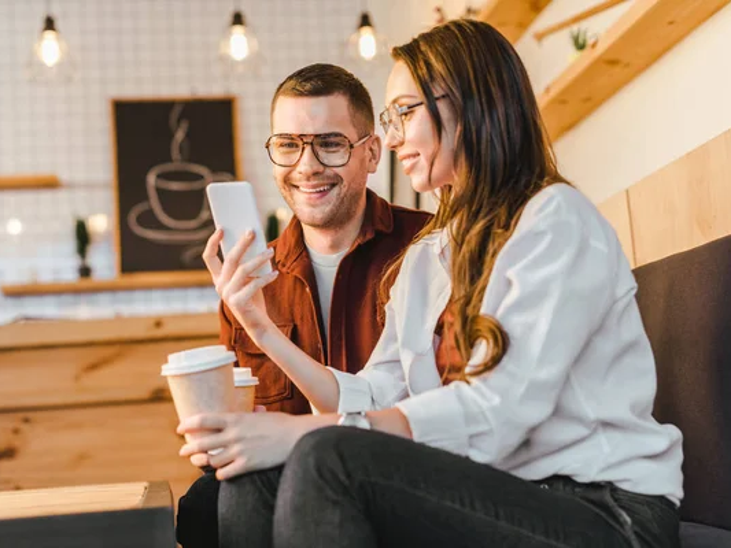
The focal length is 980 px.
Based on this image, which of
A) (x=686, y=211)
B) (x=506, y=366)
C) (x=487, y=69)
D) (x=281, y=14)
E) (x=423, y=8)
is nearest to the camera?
(x=506, y=366)

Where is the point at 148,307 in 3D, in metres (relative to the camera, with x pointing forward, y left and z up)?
(4.84, 1.07, -0.17)

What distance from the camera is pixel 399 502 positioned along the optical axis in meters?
1.07

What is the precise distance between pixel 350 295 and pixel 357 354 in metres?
0.13

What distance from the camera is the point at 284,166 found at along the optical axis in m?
2.05

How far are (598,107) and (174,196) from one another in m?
2.65

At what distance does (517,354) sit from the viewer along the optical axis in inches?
46.8

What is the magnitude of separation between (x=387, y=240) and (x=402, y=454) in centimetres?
108

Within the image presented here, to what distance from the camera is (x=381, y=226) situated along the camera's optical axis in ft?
6.94

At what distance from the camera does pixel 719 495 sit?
1.48 metres

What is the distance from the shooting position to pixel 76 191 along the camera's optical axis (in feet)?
16.0

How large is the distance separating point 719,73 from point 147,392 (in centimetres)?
205

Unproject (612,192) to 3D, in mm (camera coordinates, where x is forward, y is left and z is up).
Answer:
(2689, -671, 222)

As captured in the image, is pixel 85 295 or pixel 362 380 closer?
pixel 362 380

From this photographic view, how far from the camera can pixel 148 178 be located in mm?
4874

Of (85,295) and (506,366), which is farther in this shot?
(85,295)

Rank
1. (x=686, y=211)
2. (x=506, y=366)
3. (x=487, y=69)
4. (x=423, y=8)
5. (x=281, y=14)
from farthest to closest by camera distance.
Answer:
1. (x=281, y=14)
2. (x=423, y=8)
3. (x=686, y=211)
4. (x=487, y=69)
5. (x=506, y=366)

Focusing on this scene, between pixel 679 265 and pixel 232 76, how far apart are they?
12.2 feet

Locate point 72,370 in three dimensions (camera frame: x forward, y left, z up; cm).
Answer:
(325, 97, -32)

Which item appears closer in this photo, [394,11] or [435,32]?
[435,32]

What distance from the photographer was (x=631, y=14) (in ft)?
7.04

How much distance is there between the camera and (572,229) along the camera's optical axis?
1234 millimetres

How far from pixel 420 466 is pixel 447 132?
555mm
